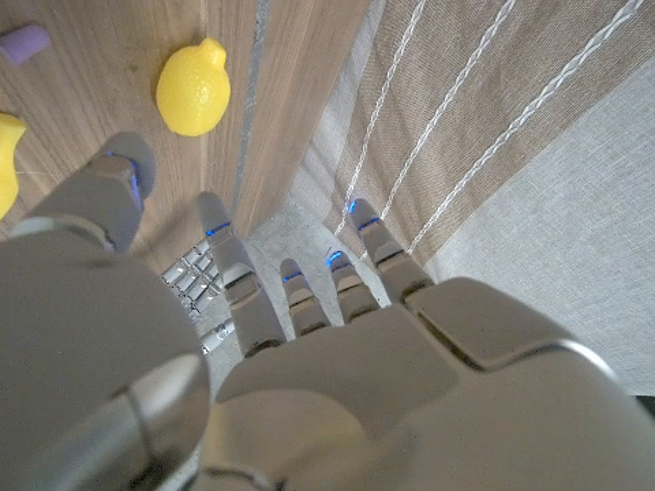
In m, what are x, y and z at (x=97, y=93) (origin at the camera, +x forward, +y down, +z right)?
(0.229, -0.109, -0.179)

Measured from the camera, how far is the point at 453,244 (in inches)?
27.20

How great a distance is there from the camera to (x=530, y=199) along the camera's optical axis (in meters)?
0.53

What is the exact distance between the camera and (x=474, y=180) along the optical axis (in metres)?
0.57

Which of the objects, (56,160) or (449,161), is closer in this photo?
(56,160)

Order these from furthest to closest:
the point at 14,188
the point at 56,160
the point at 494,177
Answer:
the point at 494,177 > the point at 56,160 > the point at 14,188

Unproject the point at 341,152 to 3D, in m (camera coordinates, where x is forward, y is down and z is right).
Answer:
(0.732, -0.203, 0.031)

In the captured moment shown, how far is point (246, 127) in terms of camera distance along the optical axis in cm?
45.4

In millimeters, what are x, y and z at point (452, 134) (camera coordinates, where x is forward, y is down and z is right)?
(546, -176, 213)

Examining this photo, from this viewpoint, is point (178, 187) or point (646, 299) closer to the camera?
point (178, 187)

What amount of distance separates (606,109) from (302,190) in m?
0.68

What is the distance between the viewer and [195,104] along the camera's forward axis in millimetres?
260

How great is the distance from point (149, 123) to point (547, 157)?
0.53 m

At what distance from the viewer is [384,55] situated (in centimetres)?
53.3

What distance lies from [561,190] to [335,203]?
1.664 ft

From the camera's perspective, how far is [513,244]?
59.9cm

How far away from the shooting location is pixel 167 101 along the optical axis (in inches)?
10.20

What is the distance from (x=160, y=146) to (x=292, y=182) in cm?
58.4

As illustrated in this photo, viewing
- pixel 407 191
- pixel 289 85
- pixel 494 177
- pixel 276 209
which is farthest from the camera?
pixel 276 209

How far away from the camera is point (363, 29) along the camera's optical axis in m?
0.53

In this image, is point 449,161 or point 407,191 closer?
point 449,161

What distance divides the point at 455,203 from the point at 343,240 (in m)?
0.40

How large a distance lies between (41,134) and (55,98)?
29 mm
